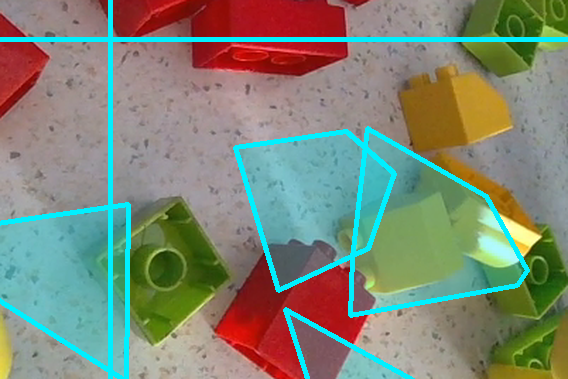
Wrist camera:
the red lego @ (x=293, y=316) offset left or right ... 0.5 centimeters to the right
